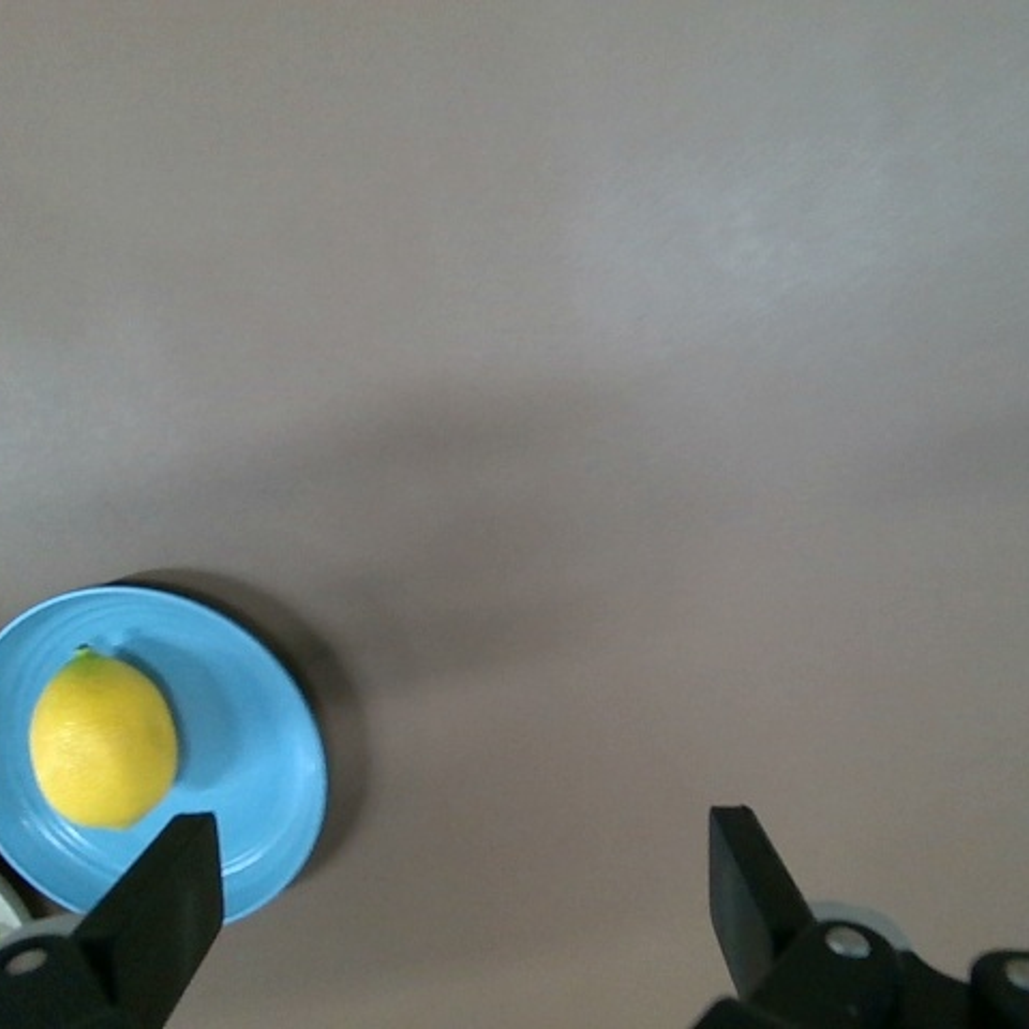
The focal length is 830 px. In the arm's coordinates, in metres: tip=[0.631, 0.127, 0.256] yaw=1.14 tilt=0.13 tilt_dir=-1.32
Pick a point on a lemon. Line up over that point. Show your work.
Lemon: pixel (103, 740)
Where the gripper would land: (546, 537)
Offset right in the picture ≈ -0.210 m
Offset up in the picture ≈ -0.090 m
Picture right, in the arm's axes = (cos(yaw), sin(yaw)) = (cos(1.14), sin(1.14)) = (0.418, 0.909)
Picture up, in the arm's axes = (-sin(yaw), cos(yaw)) = (-0.909, 0.418)
Move = offset right * picture right + offset up * picture up = -0.210 * (0.418, 0.909) + (-0.090) * (-0.909, 0.418) = (-0.006, -0.229) m
Goal = tip + move = (0.631, 0.127) + (-0.006, -0.229) = (0.625, -0.102) m
Length of the move = sqrt((-0.006)^2 + (-0.229)^2) = 0.229 m
Lined up to begin with (within 0.02 m)? 0.229 >= 0.02, so no
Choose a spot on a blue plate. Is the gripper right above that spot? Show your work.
Blue plate: pixel (251, 759)
Where the gripper would land: (546, 537)
Offset right in the picture ≈ -0.157 m
Offset up in the picture ≈ -0.122 m
Picture right, in the arm's axes = (cos(yaw), sin(yaw)) = (cos(1.14), sin(1.14)) = (0.418, 0.909)
Picture up, in the arm's axes = (-sin(yaw), cos(yaw)) = (-0.909, 0.418)
Move = offset right * picture right + offset up * picture up = -0.157 * (0.418, 0.909) + (-0.122) * (-0.909, 0.418) = (0.045, -0.194) m
Goal = tip + move = (0.631, 0.127) + (0.045, -0.194) = (0.676, -0.067) m
Length of the move = sqrt(0.045^2 + (-0.194)^2) = 0.199 m
Lined up (within 0.02 m)? 0.199 >= 0.02, so no
